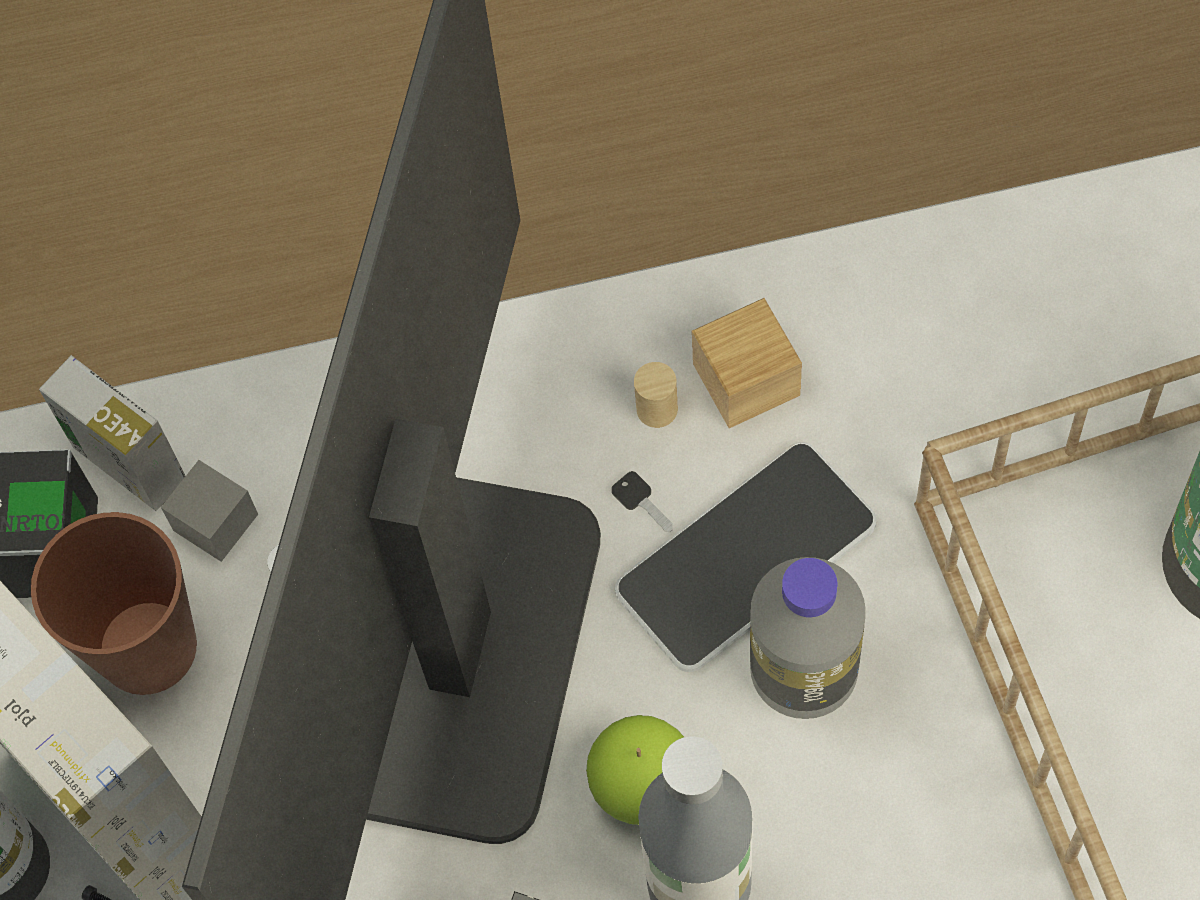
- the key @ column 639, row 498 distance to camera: 5 feet
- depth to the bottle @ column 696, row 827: 4 feet
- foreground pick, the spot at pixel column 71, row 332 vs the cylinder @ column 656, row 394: the cylinder @ column 656, row 394
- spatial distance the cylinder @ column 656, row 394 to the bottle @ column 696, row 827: 1 foot
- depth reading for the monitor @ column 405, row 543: 4 feet
